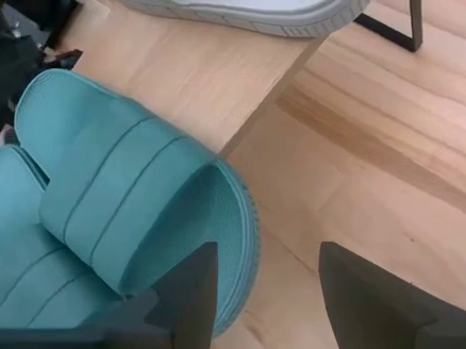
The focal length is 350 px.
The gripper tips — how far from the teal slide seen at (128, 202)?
approximately 11 cm
